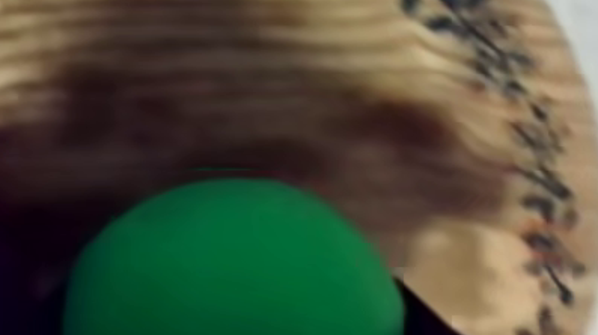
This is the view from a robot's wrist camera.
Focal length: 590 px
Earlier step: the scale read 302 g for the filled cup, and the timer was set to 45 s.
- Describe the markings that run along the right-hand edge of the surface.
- dark, leafy sprig-like pattern
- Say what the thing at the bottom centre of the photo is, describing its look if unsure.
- a smooth green dome-shaped object
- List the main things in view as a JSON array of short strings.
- ["green rounded object", "round wooden surface with dark sprig pattern"]
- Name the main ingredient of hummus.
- chickpeas
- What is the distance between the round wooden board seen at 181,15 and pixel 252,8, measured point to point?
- about 1.7 cm
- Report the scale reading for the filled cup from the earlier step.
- The scale read 302 g for the filled cup.
